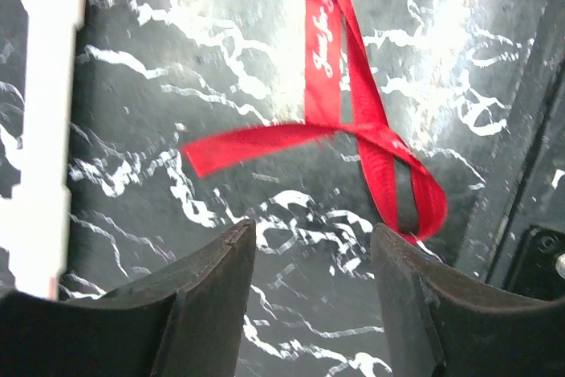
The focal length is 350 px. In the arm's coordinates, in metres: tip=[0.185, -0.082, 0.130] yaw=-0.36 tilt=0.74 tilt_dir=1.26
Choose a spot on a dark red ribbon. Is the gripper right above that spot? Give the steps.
Dark red ribbon: at (227, 148)
Spot straight below the gripper: (321, 189)
Error right in the image ≈ -0.071 m
Error up in the image ≈ 0.031 m
Image right, in the arm's axes = (cos(yaw), sin(yaw)) = (cos(-0.36), sin(-0.36)) = (0.936, -0.352)
Image up, in the arm's axes = (-sin(yaw), cos(yaw)) = (0.352, 0.936)
Move = error right × image right + error up × image up = -0.071 × (0.936, -0.352) + 0.031 × (0.352, 0.936) = (-0.056, 0.054) m
Goal = tip + move = (0.185, -0.082) + (-0.056, 0.054) = (0.129, -0.028) m
Distance to move = √((-0.056)² + 0.054²) = 0.078 m
Lined up (within 0.02 m)? 0.078 ≥ 0.02, so no
